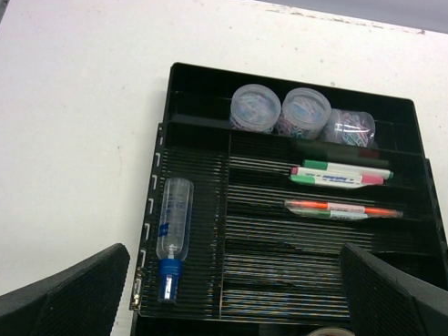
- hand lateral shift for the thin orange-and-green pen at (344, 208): right by 126 mm
